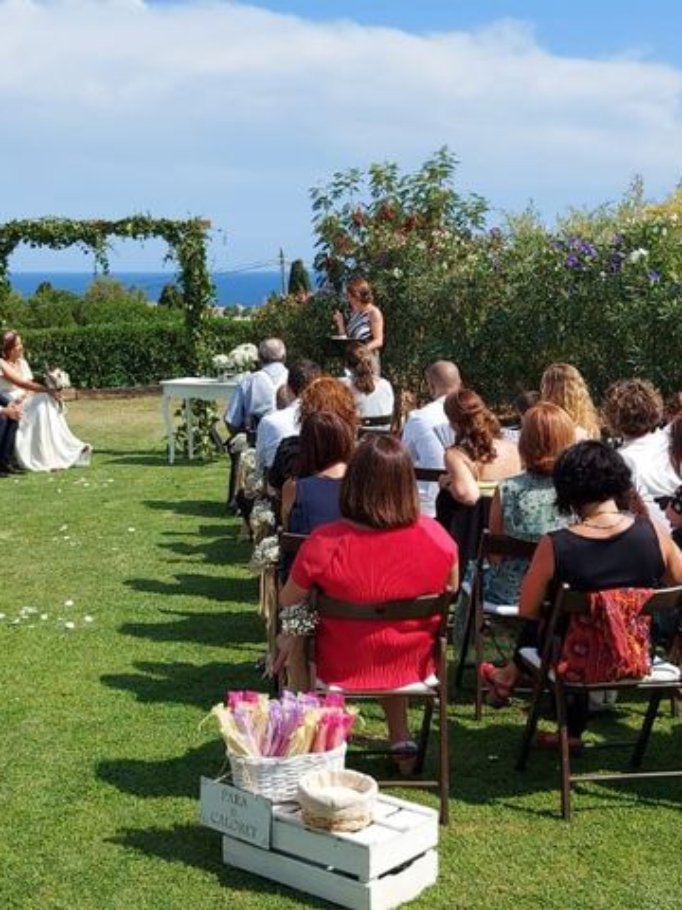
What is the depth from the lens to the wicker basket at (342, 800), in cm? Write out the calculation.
Edge pixels: (296, 798), (377, 798)
True size parallel to the image plane ≈ 25.6 cm
Size in the image = 377 − 296 = 81 px
Focal length ≈ 1310 px
Depth = focal length × true size / size in the image = 1310 × 25.6 / 81 = 414.0 cm
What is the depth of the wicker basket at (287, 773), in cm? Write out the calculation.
Edge pixels: (230, 772), (344, 766)
True size parallel to the image plane ≈ 37.8 cm
Size in the image = √((344 − 230)² + (772 − 766)²) = 114 px
Depth = focal length × true size / size in the image = 1310 × 37.8 / 114 = 434.4 cm
